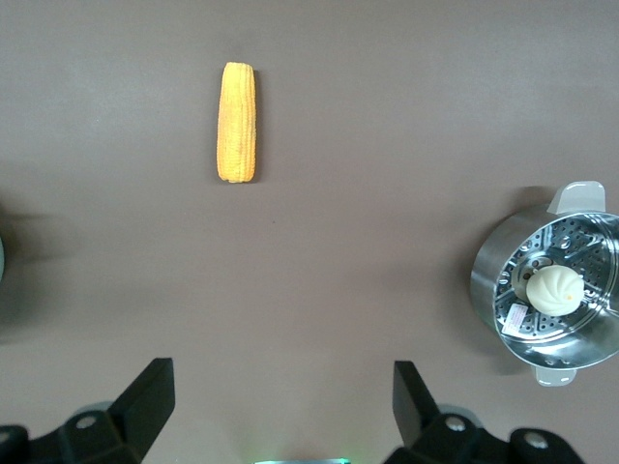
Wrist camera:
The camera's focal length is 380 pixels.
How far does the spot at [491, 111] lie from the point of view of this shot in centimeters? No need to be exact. 53 cm.
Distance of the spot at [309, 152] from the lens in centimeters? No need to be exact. 54 cm.
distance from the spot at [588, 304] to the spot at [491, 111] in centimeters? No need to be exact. 35 cm.
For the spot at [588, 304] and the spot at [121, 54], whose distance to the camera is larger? The spot at [588, 304].
